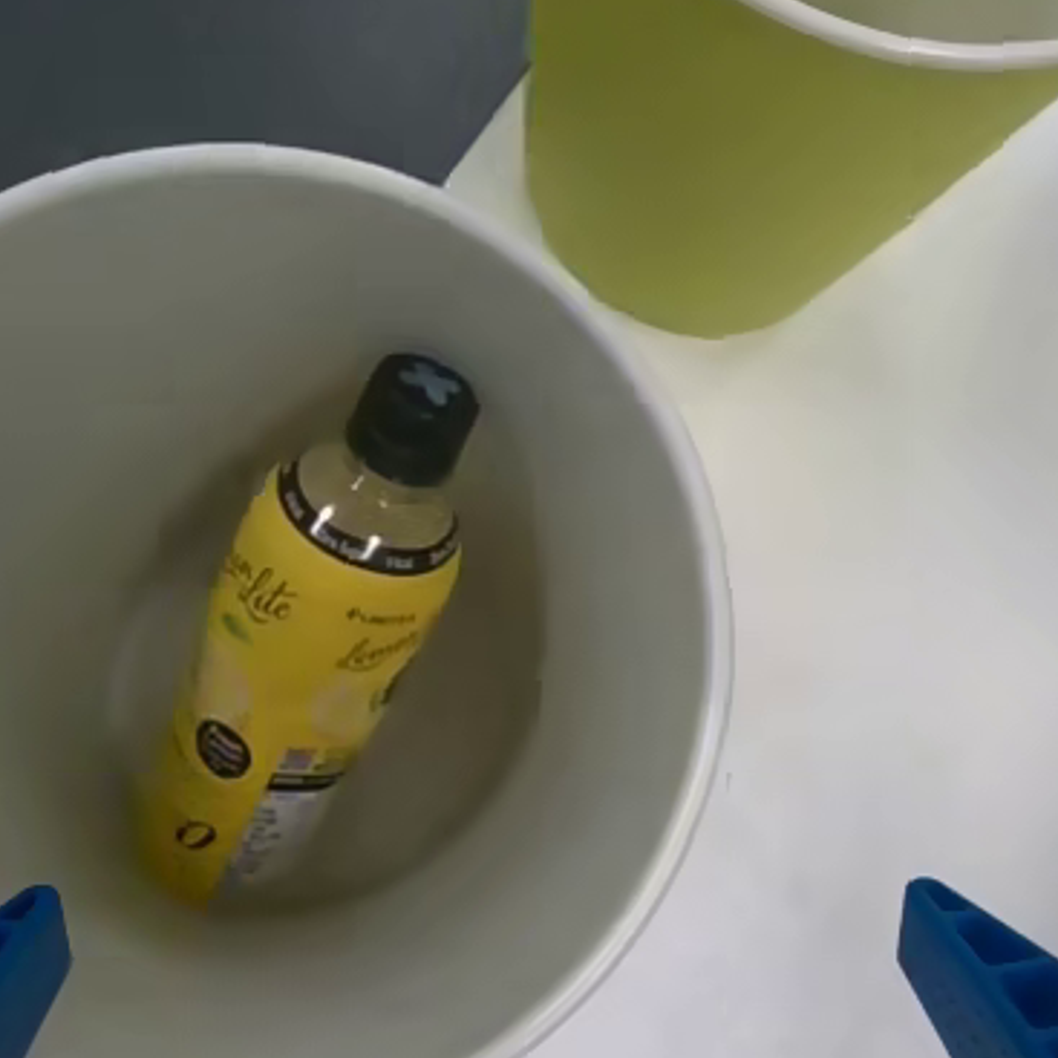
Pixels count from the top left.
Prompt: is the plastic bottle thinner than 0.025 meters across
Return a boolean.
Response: false

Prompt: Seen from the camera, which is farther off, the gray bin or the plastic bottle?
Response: the plastic bottle

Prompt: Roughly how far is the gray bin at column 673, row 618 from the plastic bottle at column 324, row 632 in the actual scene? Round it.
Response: 0.11 meters

